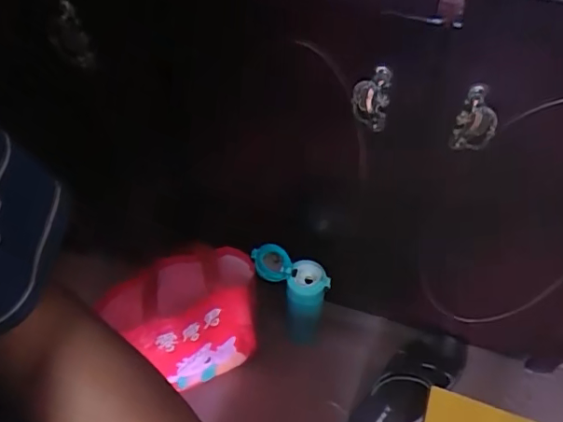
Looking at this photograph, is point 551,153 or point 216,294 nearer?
point 551,153

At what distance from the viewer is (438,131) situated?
61.8 cm

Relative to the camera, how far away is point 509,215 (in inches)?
25.52

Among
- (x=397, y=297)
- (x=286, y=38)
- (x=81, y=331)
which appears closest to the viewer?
(x=81, y=331)

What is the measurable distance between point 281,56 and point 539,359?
68.9 centimetres

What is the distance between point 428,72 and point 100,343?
0.421m

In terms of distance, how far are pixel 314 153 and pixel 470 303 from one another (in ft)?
1.310

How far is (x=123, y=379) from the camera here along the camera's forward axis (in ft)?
1.092

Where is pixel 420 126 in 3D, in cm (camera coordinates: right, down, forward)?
(16.5, -10.0, 61.9)

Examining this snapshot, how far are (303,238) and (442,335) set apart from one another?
32.8cm

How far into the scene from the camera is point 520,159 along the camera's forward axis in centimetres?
56.3

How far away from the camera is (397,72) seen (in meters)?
0.547

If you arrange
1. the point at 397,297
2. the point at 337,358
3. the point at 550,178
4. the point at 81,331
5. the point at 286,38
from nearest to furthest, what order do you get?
the point at 81,331, the point at 286,38, the point at 550,178, the point at 397,297, the point at 337,358

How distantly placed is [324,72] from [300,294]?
36.6 centimetres

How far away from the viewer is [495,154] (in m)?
0.567

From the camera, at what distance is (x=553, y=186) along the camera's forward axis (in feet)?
1.969

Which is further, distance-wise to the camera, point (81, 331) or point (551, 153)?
point (551, 153)

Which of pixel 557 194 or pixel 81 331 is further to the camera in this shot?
pixel 557 194

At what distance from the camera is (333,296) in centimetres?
94.9

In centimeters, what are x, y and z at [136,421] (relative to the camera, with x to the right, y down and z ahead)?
(-9.0, 13.0, 32.3)

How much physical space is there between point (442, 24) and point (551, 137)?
6.77 inches

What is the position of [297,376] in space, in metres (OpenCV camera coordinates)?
(0.030, 0.305, 0.963)

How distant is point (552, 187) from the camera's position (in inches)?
23.66
